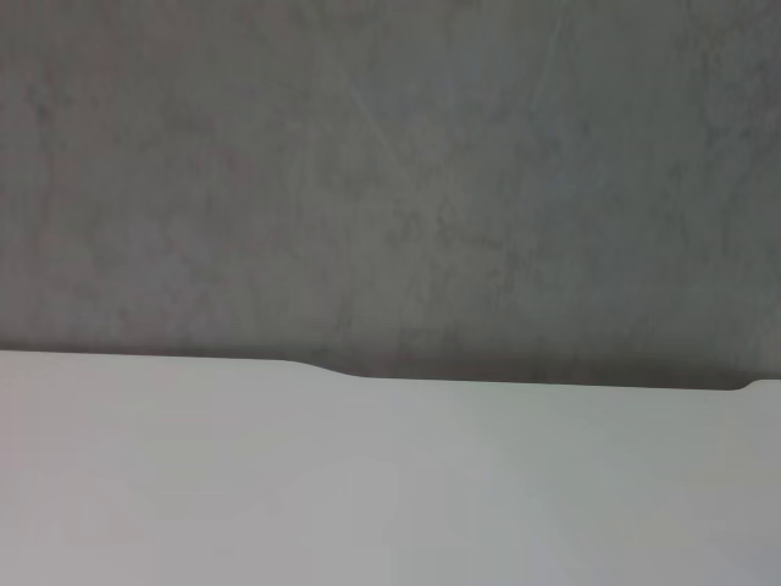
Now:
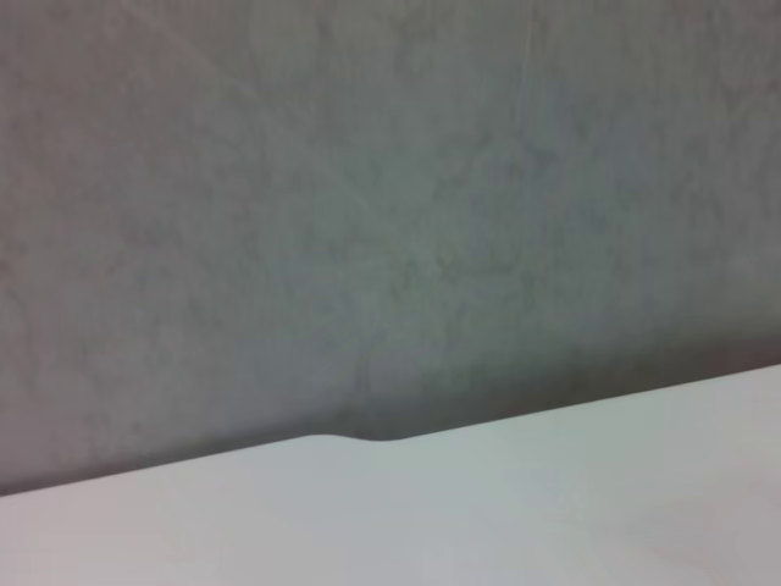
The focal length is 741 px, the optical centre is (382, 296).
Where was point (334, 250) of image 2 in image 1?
[349, 185]
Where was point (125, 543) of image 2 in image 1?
[96, 399]
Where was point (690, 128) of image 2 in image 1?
[674, 154]
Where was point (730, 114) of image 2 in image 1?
[709, 150]
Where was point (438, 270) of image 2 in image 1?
[436, 229]
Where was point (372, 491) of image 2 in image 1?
[341, 406]
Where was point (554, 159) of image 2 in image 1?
[556, 151]
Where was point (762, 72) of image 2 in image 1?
[740, 120]
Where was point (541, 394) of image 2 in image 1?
[501, 377]
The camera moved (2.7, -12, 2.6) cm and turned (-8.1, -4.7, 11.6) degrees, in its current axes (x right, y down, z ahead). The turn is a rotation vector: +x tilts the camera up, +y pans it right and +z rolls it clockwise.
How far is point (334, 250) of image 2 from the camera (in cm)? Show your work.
In image 1: (349, 185)
Lens distortion: small
Without the rotation = (349, 185) rotated by (8.1, 4.7, -11.6) degrees = (376, 79)
Disparity in y = 79 - 250 = -171 px
Pixels from centre = 79 - 296 = -217 px
Depth = (focal length · move down - pixels from centre · move ahead) / disparity = (741 · (-12) - (-217) · 2.6) / (-171) = (-8892 - (-564.2)) / (-171) = -8327.8 / (-171) = 48.7 cm
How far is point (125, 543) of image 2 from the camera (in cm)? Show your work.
In image 1: (96, 399)
Lens distortion: small
Without the rotation = (96, 399) rotated by (8.1, 4.7, -11.6) degrees = (182, 340)
Disparity in y = 340 - 543 = -203 px
Pixels from centre = 340 - 296 = 44 px
Depth = (focal length · move down - pixels from centre · move ahead) / disparity = (741 · (-12) - 44 · 2.6) / (-203) = (-8892 - 114.4) / (-203) = -9006.4 / (-203) = 44.4 cm
